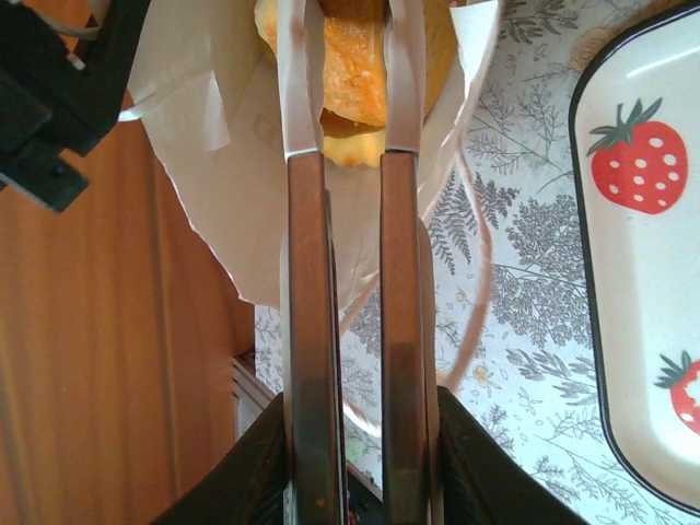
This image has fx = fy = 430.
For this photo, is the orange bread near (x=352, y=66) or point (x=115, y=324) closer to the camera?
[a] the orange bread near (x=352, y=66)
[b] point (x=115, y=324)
[a] the orange bread near (x=352, y=66)
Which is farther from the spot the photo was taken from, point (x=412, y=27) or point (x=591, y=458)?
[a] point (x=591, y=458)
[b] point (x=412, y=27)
[a] point (x=591, y=458)
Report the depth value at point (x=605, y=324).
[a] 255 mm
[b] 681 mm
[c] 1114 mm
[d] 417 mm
[a] 255 mm
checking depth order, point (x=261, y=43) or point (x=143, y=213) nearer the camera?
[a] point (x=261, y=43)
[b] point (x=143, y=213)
[a] point (x=261, y=43)
